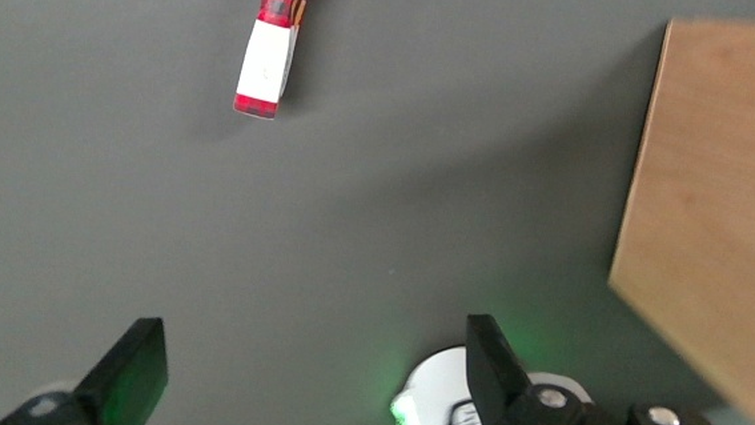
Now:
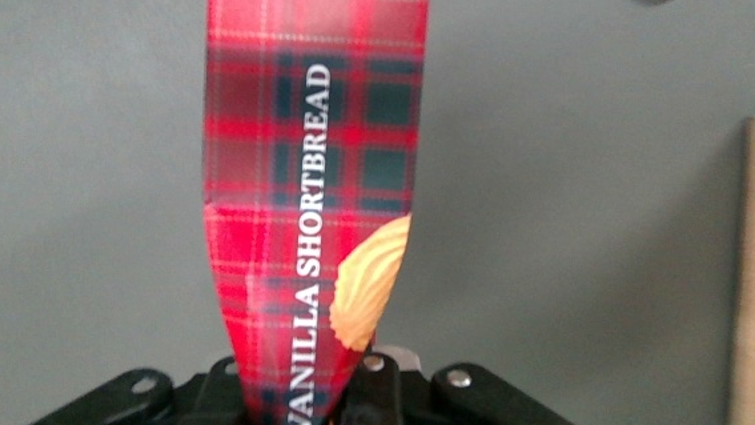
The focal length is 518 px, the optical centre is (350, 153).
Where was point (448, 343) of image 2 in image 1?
[400, 159]
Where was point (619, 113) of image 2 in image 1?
[559, 1]
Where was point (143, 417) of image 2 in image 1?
on the gripper
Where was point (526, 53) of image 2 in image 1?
out of view
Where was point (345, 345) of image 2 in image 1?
moved
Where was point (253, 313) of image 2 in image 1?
moved
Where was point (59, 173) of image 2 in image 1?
out of view
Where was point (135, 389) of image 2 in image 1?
on the gripper
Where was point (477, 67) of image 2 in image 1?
out of view
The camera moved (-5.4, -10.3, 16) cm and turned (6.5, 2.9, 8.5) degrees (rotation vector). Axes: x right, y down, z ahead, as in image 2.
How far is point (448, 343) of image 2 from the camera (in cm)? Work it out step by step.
Match in image 1: (400, 159)
Lens distortion: small
With the camera's turn undone = (400, 159) rotated by (-6.5, -2.9, -8.5) degrees = (379, 212)
Parallax in y = 212 - 343 = -131 px
Pixels from centre = 212 - 153 = 59 px
Depth = (focal length × move down - pixels from centre × move ahead) / parallax = (518 × (-10.3) - 59 × 16) / (-131) = (-5335.4 - 944) / (-131) = -6279.4 / (-131) = 47.9 cm
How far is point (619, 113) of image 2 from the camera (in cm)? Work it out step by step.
Match in image 1: (559, 1)
Lens distortion: small
With the camera's turn undone = (559, 1) rotated by (-6.5, -2.9, -8.5) degrees = (504, 39)
Parallax in x = 504 - 619 = -115 px
Pixels from centre = 504 - 350 = 154 px
Depth = (focal length × move right - pixels from centre × move ahead) / parallax = (518 × (-5.4) - 154 × 16) / (-115) = (-2797.2 - 2464) / (-115) = -5261.2 / (-115) = 45.7 cm
